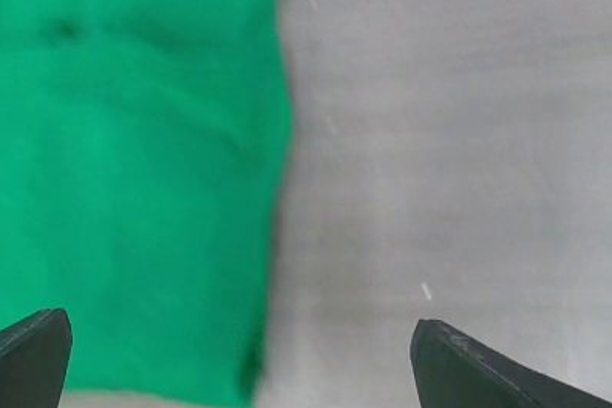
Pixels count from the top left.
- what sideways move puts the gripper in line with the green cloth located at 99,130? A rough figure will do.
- 7 cm left.
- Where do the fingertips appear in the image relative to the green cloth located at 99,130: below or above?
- Below.
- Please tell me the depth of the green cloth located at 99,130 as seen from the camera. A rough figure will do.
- Roughly 29 cm.
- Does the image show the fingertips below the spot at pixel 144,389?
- No.
